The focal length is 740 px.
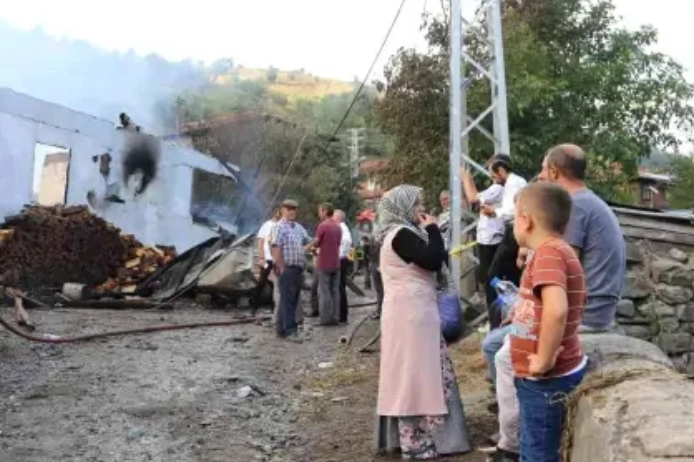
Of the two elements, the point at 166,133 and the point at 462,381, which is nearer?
the point at 462,381

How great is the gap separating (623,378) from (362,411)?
3433mm

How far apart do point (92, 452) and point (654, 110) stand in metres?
16.5

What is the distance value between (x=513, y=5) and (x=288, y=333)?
12.1m

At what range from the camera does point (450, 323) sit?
5.01 m

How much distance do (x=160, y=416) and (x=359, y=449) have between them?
1665mm

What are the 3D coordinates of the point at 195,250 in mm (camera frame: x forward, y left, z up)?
(14193, 2964, -371)

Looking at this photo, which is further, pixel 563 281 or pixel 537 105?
pixel 537 105

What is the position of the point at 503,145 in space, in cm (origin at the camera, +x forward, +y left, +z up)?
(948, -199, 109)

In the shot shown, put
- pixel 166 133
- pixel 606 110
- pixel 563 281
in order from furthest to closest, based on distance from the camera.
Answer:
pixel 166 133 > pixel 606 110 > pixel 563 281

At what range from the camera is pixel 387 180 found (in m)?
17.3

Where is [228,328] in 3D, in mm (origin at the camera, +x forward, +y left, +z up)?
(10567, 1717, -1400)

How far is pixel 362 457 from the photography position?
4.79 m

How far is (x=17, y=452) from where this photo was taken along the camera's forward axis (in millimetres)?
4618

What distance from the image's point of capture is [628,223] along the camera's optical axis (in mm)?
7057

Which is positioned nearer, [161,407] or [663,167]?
[161,407]

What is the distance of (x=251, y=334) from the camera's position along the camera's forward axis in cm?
991

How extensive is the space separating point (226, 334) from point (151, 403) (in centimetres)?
382

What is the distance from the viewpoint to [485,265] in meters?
7.20

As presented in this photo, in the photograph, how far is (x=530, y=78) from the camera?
14891 millimetres

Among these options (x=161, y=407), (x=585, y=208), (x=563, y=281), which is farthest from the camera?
(x=161, y=407)

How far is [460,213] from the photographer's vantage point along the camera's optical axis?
31.6 feet

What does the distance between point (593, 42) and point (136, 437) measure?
1648cm
